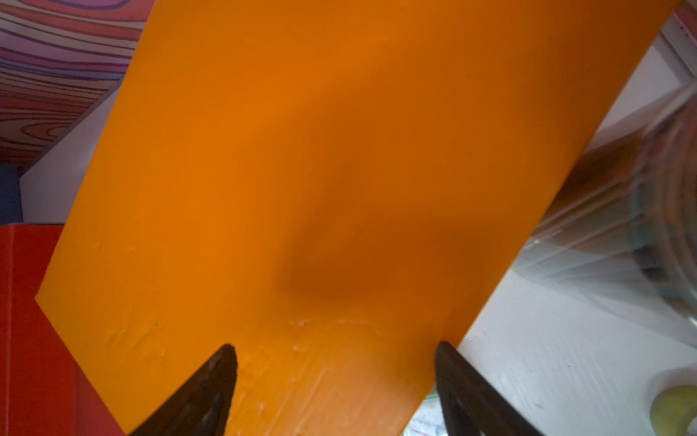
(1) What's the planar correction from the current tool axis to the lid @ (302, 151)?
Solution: left: 0.8 inches, up: 2.4 inches
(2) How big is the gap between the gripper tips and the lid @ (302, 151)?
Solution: approx 3.6 inches
